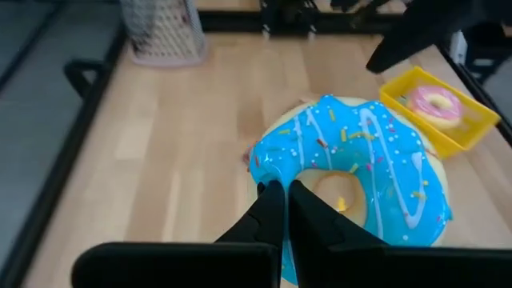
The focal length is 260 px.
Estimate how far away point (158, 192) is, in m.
0.366
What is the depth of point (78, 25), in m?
2.058
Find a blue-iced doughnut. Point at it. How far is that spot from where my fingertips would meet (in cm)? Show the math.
Where the fingertips would meet: pixel (282, 191), depth ≈ 11.0 cm
Blue-iced doughnut: pixel (344, 136), depth ≈ 10.2 cm
Ahead = object depth - fingertip depth = 10.2 - 11.0 = -0.8 cm
Right of the fingertips ≈ 2.4 cm
Down from the fingertips ≈ -2.3 cm
Total distance = √(ahead² + right² + down²) = √((-0.8)² + 2.4² + (-2.3)²) = 3.4 cm
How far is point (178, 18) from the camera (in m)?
0.460
